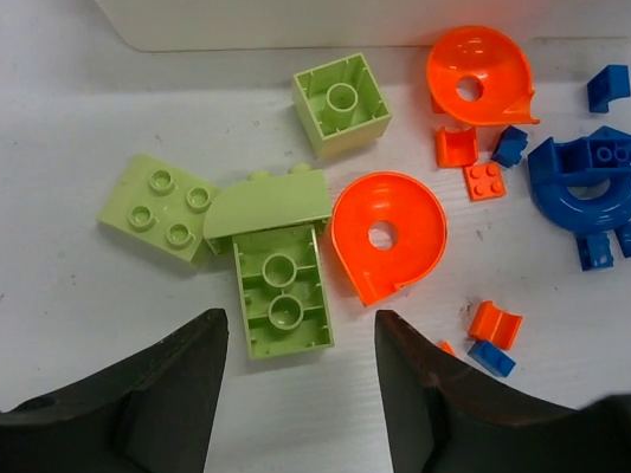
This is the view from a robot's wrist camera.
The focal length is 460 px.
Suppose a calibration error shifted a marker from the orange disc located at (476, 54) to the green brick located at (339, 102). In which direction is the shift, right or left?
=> Left
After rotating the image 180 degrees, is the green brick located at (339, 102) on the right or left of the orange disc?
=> Right
